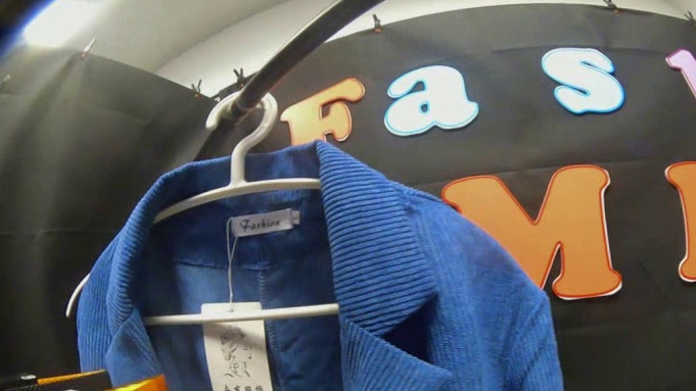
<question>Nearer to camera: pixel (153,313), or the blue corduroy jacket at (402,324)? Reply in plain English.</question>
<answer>The blue corduroy jacket at (402,324) is closest.</answer>
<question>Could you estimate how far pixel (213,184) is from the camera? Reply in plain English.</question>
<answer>Around 0.242 m.</answer>
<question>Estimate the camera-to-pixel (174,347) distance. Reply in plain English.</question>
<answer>Somewhere near 0.204 m.</answer>
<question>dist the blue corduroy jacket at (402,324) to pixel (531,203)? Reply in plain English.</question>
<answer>My estimate is 0.581 m.</answer>
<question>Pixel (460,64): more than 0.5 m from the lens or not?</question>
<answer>yes</answer>
